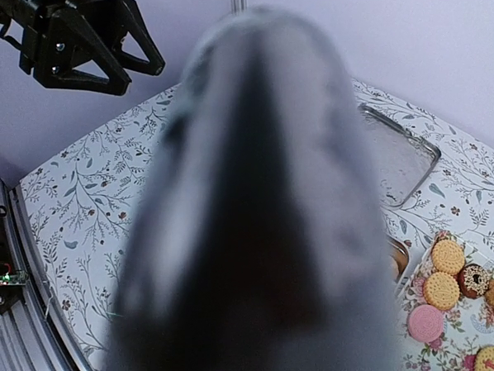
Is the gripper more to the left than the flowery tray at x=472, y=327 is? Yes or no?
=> yes
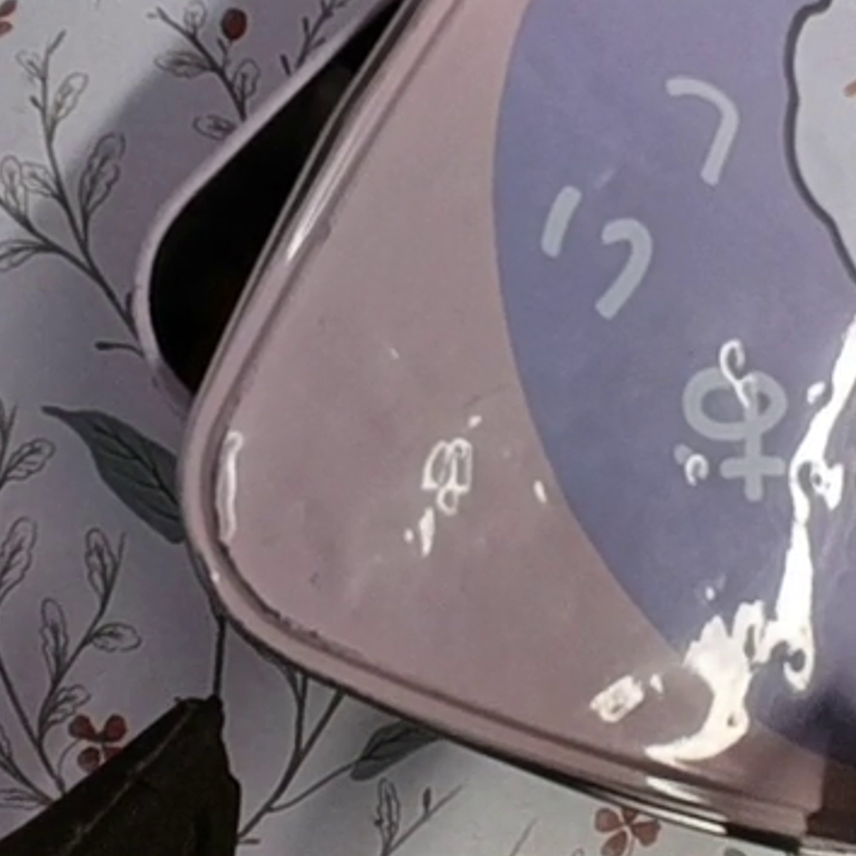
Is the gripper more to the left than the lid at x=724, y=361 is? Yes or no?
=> yes
